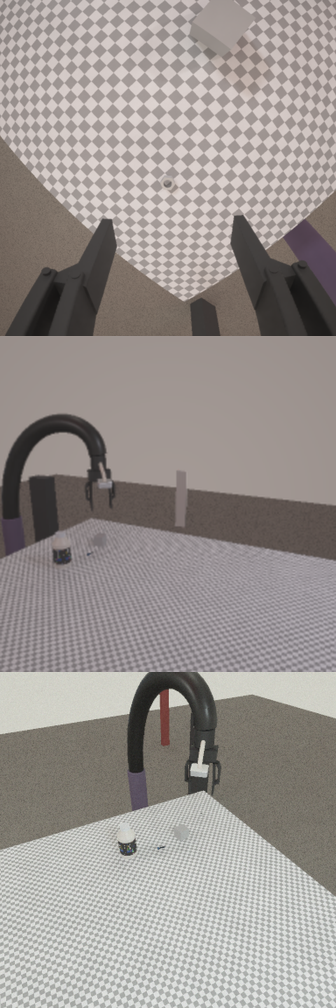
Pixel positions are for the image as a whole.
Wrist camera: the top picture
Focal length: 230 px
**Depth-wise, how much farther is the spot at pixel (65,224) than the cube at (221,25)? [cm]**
Depth difference is 105.3 centimeters.

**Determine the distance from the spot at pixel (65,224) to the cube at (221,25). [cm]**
approx 131.1 centimeters

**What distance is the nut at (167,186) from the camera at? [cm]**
It's 22.6 centimeters away.

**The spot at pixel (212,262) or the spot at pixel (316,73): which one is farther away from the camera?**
The spot at pixel (212,262) sits farther back.

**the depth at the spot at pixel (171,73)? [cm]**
That's 19.6 centimeters.

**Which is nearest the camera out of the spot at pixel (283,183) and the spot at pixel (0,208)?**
The spot at pixel (283,183) is in front.

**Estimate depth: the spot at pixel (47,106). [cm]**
20.7 centimeters from the camera.

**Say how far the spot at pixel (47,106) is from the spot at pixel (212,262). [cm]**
The distance is about 26.3 centimeters.

